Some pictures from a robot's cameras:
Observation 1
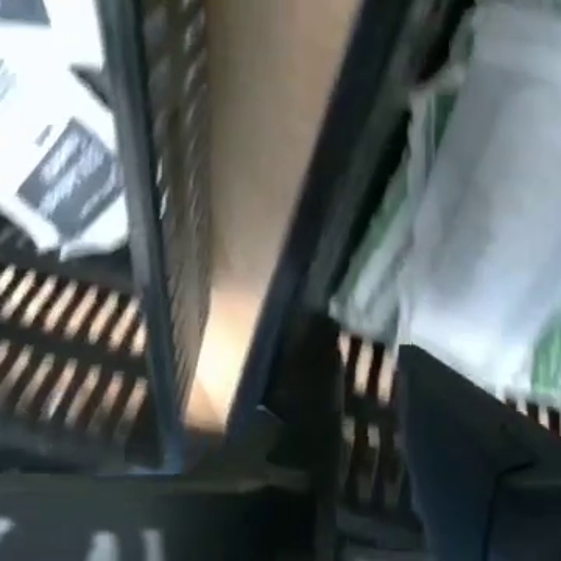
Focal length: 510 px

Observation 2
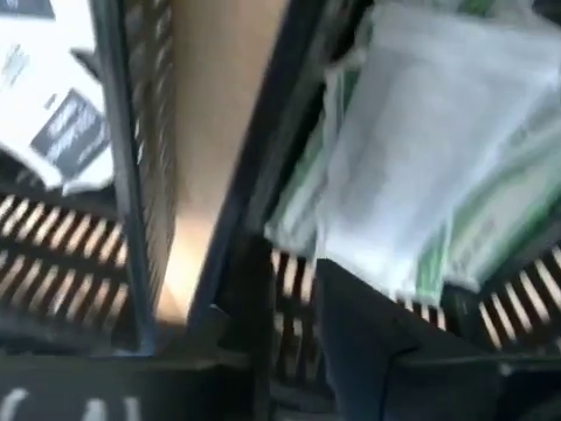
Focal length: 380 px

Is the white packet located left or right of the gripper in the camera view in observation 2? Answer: Left
